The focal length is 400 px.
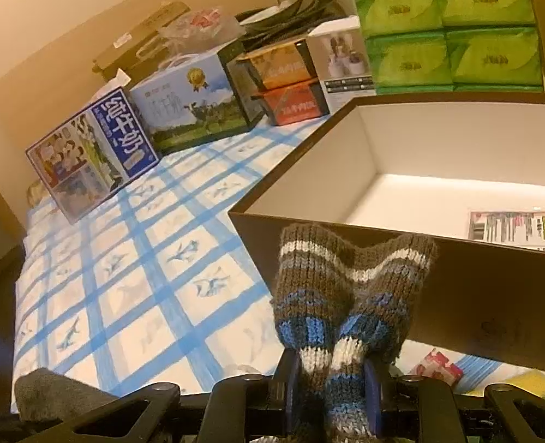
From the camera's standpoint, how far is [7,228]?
63.09 inches

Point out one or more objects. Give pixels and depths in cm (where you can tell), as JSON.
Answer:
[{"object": "small pink packet", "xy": [435, 367]}, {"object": "striped knitted sock", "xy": [346, 288], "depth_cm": 11.6}, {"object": "yellow-green sponge", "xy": [533, 386]}, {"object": "open brown box", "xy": [495, 299], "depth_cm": 22.7}]

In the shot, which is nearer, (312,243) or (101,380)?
(312,243)

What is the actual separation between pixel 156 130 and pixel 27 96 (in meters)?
0.910

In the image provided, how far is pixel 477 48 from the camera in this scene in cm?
47.1

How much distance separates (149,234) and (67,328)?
0.705ft

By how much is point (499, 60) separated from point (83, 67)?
5.145 ft

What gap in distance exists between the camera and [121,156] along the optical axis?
0.961m

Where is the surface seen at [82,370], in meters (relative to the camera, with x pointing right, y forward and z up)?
(-0.252, 0.462, -0.183)

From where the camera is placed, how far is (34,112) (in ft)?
4.815

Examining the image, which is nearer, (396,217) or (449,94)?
(449,94)

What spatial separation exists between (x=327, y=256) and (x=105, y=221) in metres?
0.811

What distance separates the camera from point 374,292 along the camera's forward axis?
110mm

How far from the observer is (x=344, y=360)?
0.100 m

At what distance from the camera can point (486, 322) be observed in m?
0.246

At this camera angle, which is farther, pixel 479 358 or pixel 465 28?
pixel 465 28

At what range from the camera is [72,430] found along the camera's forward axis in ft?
0.216

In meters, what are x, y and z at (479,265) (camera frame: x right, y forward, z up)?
(0.123, 0.220, -0.025)
